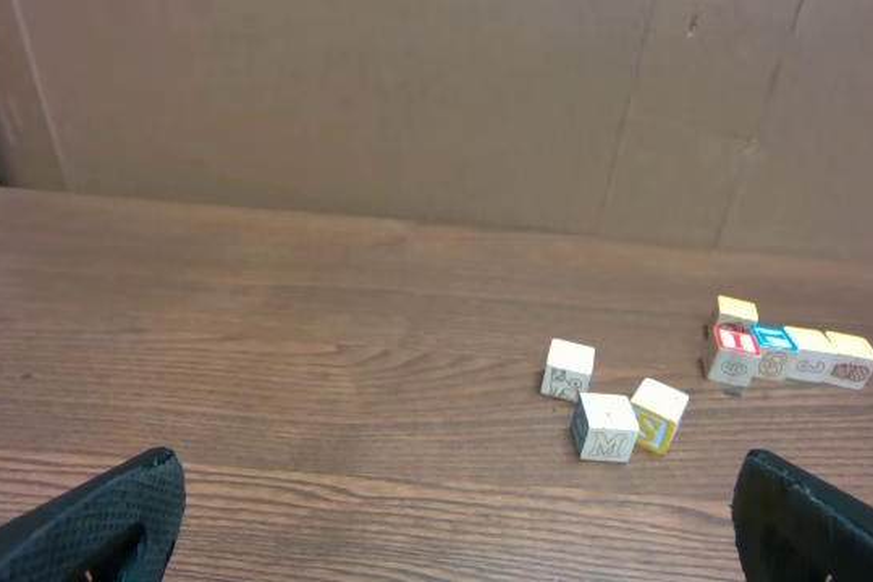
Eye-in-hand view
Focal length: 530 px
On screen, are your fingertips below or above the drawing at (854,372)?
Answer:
In the photo, the fingertips are below the drawing at (854,372).
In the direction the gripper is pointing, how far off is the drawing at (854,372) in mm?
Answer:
Around 261 mm to go.
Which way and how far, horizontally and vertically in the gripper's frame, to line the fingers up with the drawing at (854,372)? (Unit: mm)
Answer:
The gripper should go 309 mm to the right and 159 mm down.
